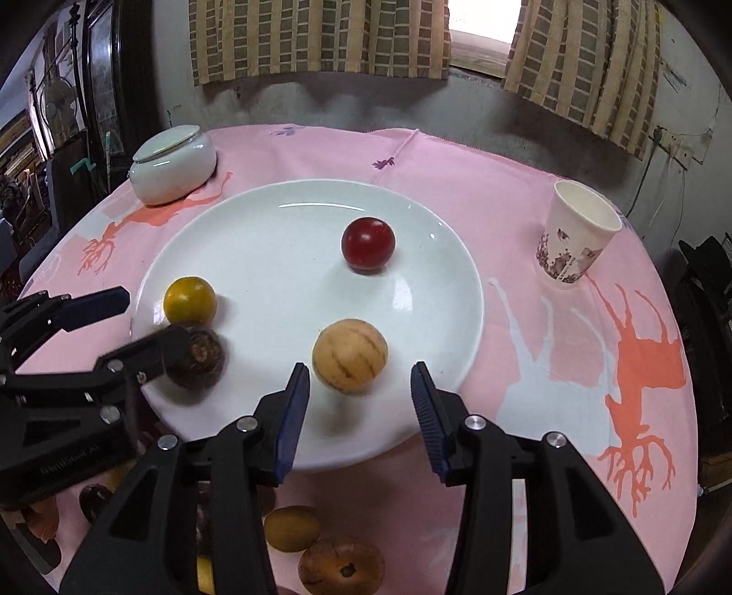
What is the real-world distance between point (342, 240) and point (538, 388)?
18.0cm

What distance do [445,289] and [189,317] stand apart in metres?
0.179

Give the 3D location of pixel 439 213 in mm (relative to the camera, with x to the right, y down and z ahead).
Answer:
(78, -87, 269)

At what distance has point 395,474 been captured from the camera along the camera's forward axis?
13.3 centimetres

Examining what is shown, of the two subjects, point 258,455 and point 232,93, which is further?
point 232,93

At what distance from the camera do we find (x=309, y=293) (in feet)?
0.681

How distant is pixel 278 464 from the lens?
6.3cm

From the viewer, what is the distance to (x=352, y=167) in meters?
0.325

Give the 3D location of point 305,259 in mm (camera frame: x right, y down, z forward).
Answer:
(-47, -33, 229)

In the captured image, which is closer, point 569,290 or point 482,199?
point 569,290

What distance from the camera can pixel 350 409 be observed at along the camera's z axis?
0.150 m

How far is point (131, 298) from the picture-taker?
0.201 metres

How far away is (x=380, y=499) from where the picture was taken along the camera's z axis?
0.124m

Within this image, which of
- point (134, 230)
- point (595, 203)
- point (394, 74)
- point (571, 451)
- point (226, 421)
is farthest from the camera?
point (394, 74)

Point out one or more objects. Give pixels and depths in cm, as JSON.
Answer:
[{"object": "orange-yellow fruit", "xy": [189, 300], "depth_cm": 15.7}, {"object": "pink printed cloth", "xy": [572, 343], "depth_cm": 17.8}, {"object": "dark brown fruit", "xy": [201, 352], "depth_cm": 14.5}, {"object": "tan striped fruit", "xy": [349, 355], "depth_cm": 13.3}, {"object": "red fruit", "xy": [368, 245], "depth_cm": 19.9}, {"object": "white lidded jar", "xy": [172, 165], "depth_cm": 26.9}]

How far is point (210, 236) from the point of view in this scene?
229mm

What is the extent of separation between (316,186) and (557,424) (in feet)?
0.944

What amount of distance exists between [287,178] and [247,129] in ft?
0.872
